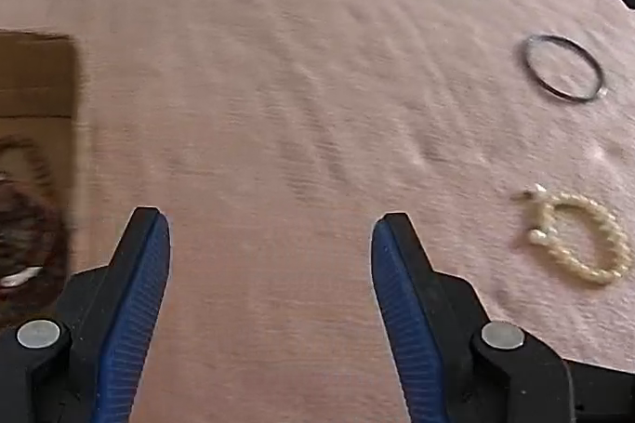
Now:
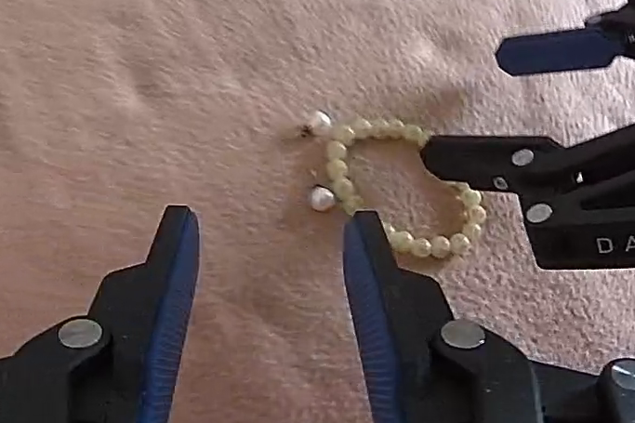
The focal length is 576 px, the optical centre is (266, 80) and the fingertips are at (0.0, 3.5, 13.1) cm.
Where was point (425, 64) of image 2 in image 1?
[598, 163]
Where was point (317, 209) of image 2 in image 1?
[533, 243]
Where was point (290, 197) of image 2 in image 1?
[517, 233]
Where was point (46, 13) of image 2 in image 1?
[359, 92]
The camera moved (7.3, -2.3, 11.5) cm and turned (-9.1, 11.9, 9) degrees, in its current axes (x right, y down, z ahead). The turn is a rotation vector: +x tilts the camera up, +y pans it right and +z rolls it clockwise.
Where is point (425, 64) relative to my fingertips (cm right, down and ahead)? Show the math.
Same point in image 1: (598, 163)
Lens distortion: too large to triangulate
Estimated depth ≈ 24.6 cm
Right of the camera ≈ 7.0 cm
Down from the camera ≈ -0.7 cm
Offset = (right, down, depth) - fingertips = (7.0, -0.7, 24.6) - (0.0, 3.5, 13.1) = (7.0, -4.2, 11.5) cm
Would closing now pinch that exact spot? no
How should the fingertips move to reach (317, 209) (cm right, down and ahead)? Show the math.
Same point in image 1: (533, 243)
Lens distortion: too large to triangulate
Estimated depth ≈ 19.7 cm
Right of the camera = (x - centre x) × depth / focal length = (317 - 266) × 19.7 / 576 = 1.7 cm
Down from the camera = (y - centre y) × depth / focal length = (209 - 80) × 19.7 / 576 = 4.4 cm
Offset = (right, down, depth) - fingertips = (1.7, 4.4, 19.7) - (0.0, 3.5, 13.1) = (1.7, 0.9, 6.6) cm
Would closing now pinch that exact spot? no
